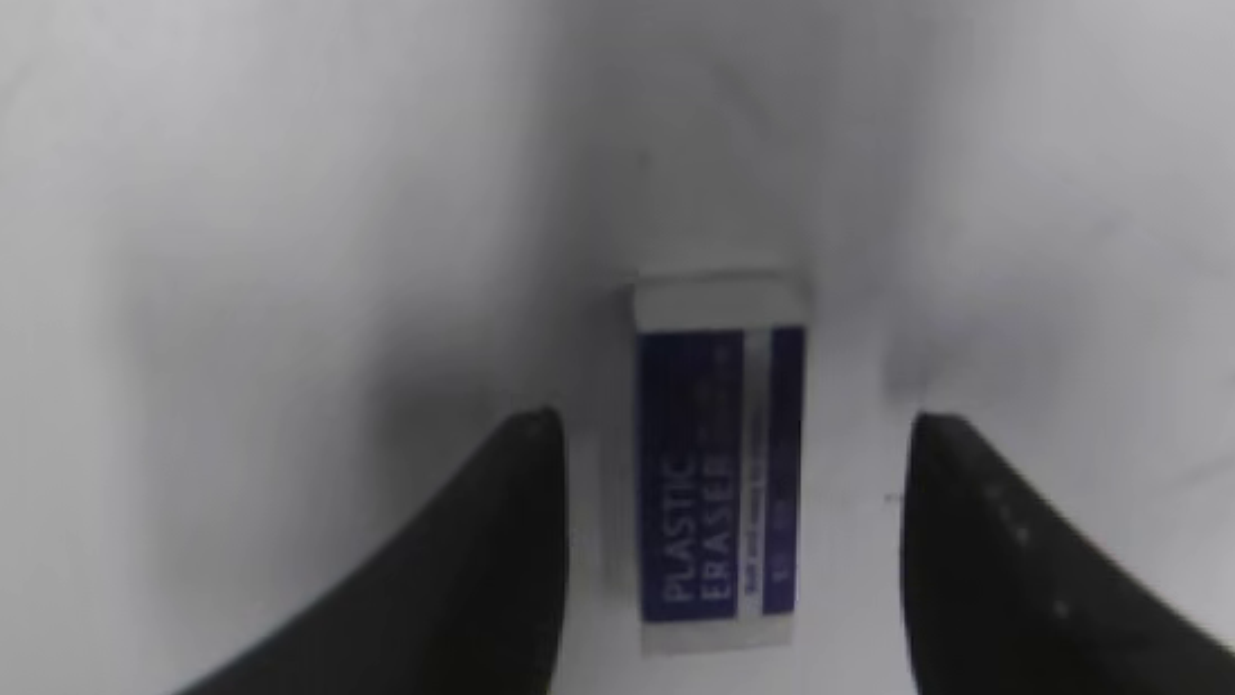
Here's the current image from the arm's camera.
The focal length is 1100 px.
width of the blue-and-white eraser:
1.9 centimeters.
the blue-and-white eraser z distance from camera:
12.3 centimeters.
